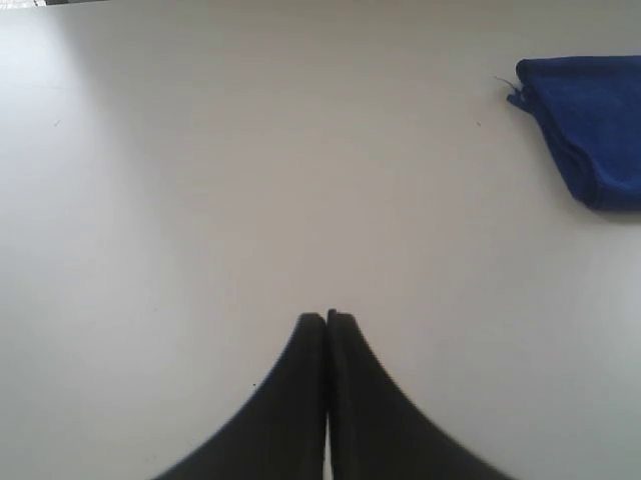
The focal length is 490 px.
**Which has the larger distance to the camera, point (292,97) or point (553,159)?
A) point (292,97)
B) point (553,159)**
A

**Which has the larger distance to the camera, point (355,296) or point (345,21)?
A) point (355,296)
B) point (345,21)**
B

**Which has the larger distance to the camera, point (501,316) or point (262,36)?
A) point (262,36)
B) point (501,316)**
A

**Would you say point (388,394) lies more than 5 centimeters from where the camera is?
A) Yes
B) No**
A

**Compute the norm of the vector from point (345,21) to point (355,296).
A) 91.9 centimeters
B) 57.4 centimeters
C) 146.9 centimeters
D) 35.9 centimeters**
D

